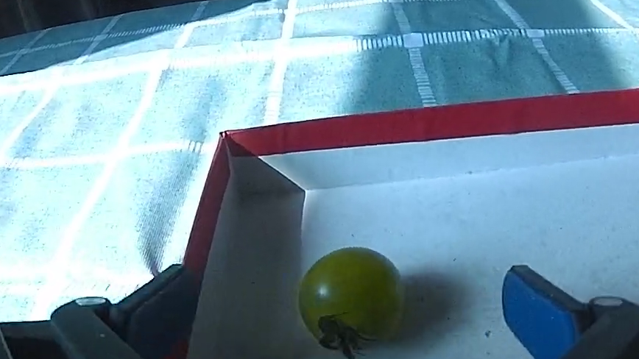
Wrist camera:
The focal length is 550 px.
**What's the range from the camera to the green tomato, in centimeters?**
16.3 centimeters.

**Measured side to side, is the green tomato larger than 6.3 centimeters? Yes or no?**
No.

